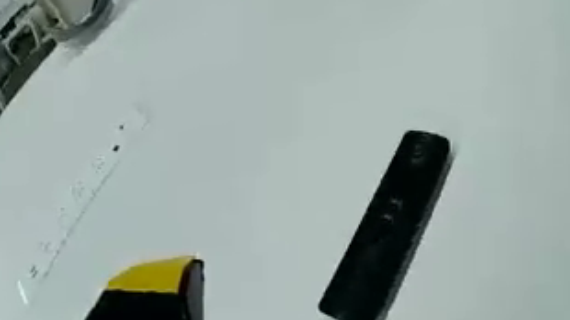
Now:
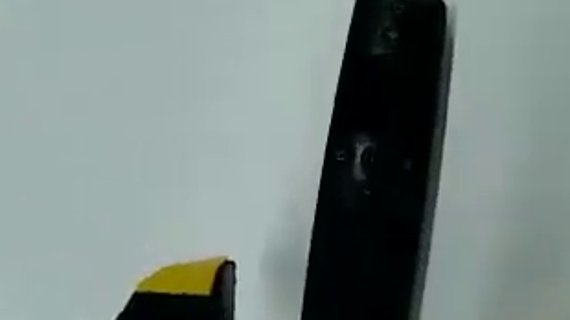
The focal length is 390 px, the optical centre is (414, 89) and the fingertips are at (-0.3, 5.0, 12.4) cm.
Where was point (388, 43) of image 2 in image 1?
[418, 159]
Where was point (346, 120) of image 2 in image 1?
[384, 189]
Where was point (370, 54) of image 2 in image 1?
[410, 161]
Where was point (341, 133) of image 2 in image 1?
[379, 195]
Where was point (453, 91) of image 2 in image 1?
[441, 199]
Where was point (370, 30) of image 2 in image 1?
[411, 150]
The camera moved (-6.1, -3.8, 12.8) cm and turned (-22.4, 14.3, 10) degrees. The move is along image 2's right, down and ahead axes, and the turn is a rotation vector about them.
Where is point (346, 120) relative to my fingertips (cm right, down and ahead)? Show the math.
In image 1: (384, 189)
Lens distortion: small
Without the rotation = (384, 189) rotated by (22.4, -14.3, -10) degrees = (288, 48)
Disparity in y = 48 - 120 = -72 px
Pixels from centre = 48 - 89 = -41 px
Depth = (focal length * move down - pixels from centre * move ahead) / disparity = (390 * (-3.8) - (-41) * 12.8) / (-72) = (-1482 - (-524.8)) / (-72) = -957.2 / (-72) = 13.3 cm
Right of the camera = (x - centre x) * depth / focal length = (346 - 414) * 13.3 / 390 = -2.3 cm
Down from the camera = (y - centre y) * depth / focal length = (120 - 89) * 13.3 / 390 = 1.1 cm
From the fingertips = (right, down, depth) - fingertips = (-2.3, 1.1, 13.3) - (-0.3, 5.0, 12.4) = (-2.0, -3.9, 0.9) cm
Between the fingers? no
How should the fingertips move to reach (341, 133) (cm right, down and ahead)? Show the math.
In image 1: (379, 195)
Lens distortion: small
Without the rotation = (379, 195) rotated by (22.4, -14.3, -10) degrees = (285, 54)
Disparity in y = 54 - 133 = -79 px
Pixels from centre = 54 - 89 = -35 px
Depth = (focal length * move down - pixels from centre * move ahead) / disparity = (390 * (-3.8) - (-35) * 12.8) / (-79) = (-1482 - (-448)) / (-79) = -1034 / (-79) = 13.1 cm
Right of the camera = (x - centre x) * depth / focal length = (341 - 414) * 13.1 / 390 = -2.5 cm
Down from the camera = (y - centre y) * depth / focal length = (133 - 89) * 13.1 / 390 = 1.5 cm
From the fingertips = (right, down, depth) - fingertips = (-2.5, 1.5, 13.1) - (-0.3, 5.0, 12.4) = (-2.2, -3.5, 0.7) cm
Between the fingers? no
